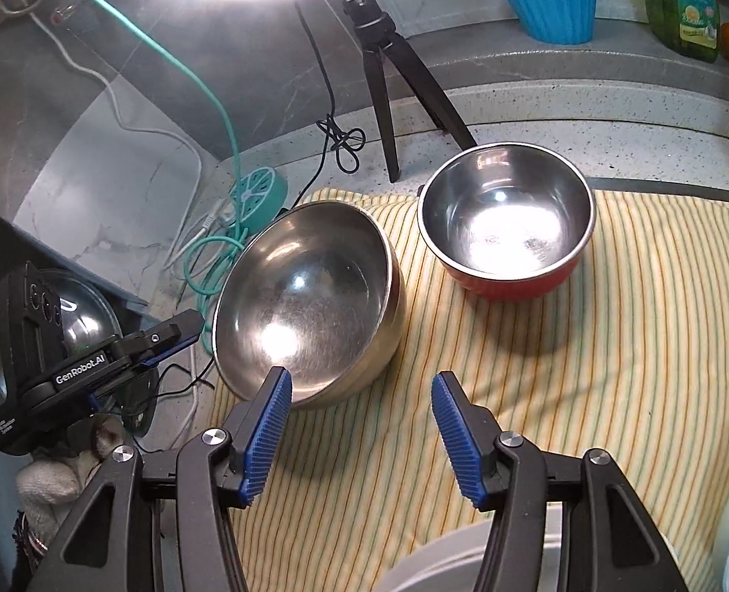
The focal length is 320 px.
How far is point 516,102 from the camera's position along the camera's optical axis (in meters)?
0.276

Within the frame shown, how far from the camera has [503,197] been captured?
8.04 inches

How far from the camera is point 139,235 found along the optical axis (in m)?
0.408

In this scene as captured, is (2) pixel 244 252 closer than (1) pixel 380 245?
No

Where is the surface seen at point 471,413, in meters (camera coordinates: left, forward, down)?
(-0.032, 0.088, 0.035)

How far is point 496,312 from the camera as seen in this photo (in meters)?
0.201

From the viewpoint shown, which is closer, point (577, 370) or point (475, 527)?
point (475, 527)

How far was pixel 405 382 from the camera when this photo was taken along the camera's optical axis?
209 millimetres

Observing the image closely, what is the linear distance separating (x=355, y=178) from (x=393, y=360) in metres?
0.251

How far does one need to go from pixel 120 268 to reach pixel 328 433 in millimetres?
409

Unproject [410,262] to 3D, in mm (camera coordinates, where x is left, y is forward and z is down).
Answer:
(-36, 249, -26)

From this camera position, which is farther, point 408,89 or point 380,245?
point 408,89

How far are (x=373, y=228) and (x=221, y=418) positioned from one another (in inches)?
9.27

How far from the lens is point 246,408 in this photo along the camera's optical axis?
3.52 inches

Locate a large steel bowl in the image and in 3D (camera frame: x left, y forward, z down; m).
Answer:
(303, 298), at (0.045, 0.238, 0.002)

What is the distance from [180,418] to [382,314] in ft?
1.170

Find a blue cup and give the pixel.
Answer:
(553, 4)

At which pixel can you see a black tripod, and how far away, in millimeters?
(372, 30), 183 millimeters

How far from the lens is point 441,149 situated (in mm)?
335

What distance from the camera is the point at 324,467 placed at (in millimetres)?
211
